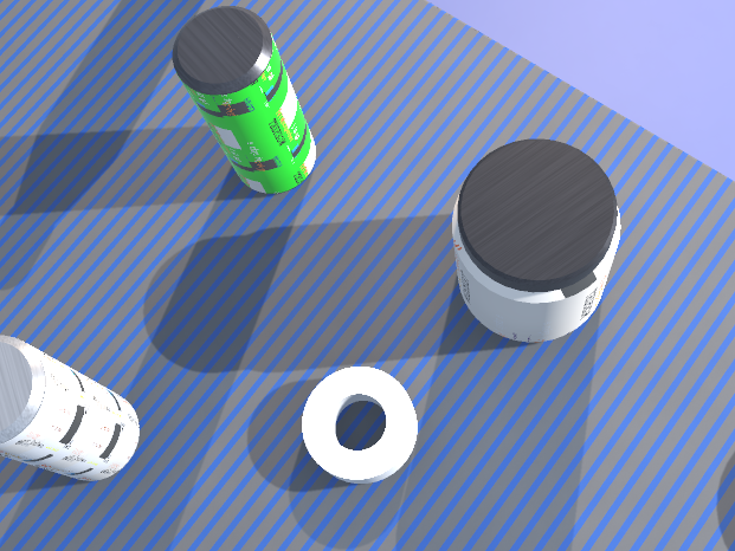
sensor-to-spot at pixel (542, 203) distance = 0.48 m
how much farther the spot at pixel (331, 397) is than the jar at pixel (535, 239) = 0.07 m
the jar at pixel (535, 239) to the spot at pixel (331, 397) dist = 0.15 m
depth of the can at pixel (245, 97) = 0.50 m
